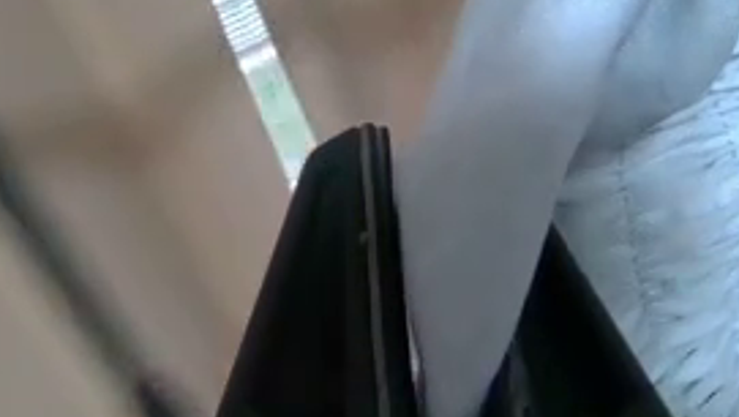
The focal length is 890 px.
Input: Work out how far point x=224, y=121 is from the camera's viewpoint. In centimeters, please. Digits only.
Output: 67.9
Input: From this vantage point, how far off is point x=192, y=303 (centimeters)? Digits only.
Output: 78.6
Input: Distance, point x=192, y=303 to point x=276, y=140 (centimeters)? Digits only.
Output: 18.2
